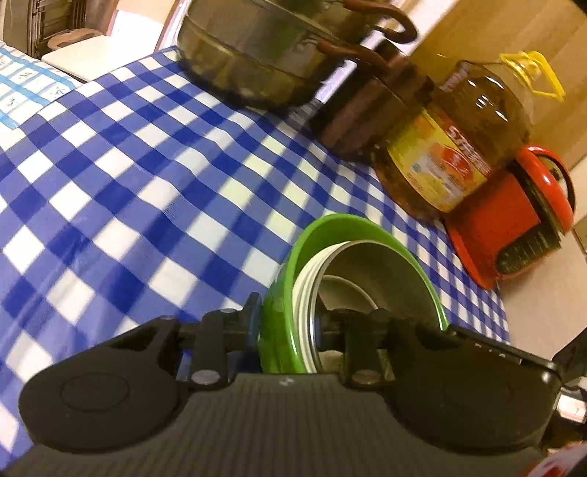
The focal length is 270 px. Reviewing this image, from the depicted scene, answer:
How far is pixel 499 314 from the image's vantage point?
1.437 feet

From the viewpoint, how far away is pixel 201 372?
0.063m

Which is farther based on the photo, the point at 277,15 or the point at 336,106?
the point at 336,106

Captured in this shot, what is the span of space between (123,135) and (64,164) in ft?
0.223

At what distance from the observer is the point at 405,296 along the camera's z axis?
0.179m

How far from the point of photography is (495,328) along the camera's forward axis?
0.399m

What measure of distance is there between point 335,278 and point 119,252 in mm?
157

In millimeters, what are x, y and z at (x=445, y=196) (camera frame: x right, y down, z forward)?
(246, -54, 369)

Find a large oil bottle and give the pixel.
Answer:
(458, 136)

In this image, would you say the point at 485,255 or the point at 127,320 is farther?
the point at 485,255

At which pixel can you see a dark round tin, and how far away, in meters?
(369, 110), 0.359 meters

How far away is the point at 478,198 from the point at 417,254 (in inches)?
7.49

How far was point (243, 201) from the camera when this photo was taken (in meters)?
0.259

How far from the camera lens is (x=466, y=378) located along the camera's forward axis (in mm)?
52

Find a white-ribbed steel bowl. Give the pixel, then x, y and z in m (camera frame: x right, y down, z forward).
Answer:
(366, 271), at (0.057, 0.028, 0.187)

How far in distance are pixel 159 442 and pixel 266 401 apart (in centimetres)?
2.6

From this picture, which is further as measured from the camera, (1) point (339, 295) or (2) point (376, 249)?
(1) point (339, 295)

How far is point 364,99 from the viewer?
0.350 metres

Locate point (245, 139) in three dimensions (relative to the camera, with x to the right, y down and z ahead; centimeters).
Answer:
(-4.8, -11.0, 31.1)

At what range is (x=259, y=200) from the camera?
27.2 cm

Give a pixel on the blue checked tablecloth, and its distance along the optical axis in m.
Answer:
[128, 175], 0.202 m

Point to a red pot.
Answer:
[513,220]

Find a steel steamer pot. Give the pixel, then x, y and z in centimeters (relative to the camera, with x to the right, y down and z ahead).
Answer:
(264, 54), at (-2.6, -21.2, 27.7)
